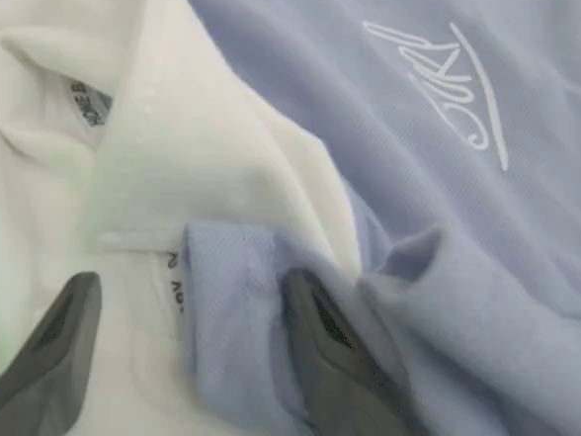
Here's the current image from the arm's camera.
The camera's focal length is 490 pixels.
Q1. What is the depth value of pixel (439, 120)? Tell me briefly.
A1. The distance between the lens and pixel (439, 120) is 6.0 inches.

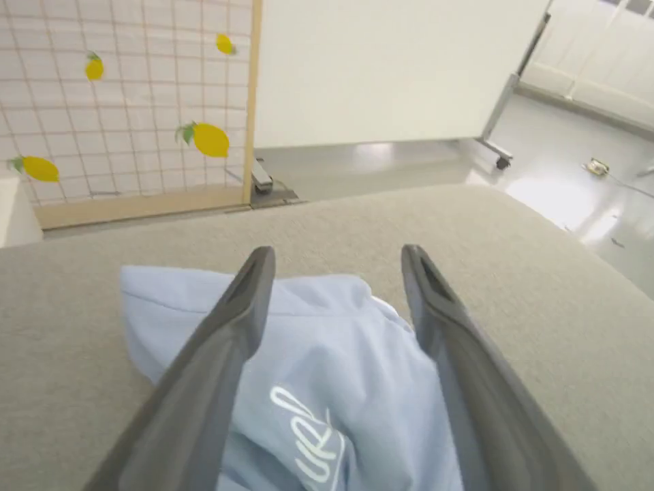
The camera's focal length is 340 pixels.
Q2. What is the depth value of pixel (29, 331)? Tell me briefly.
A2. The distance between the lens and pixel (29, 331) is 8.4 inches.

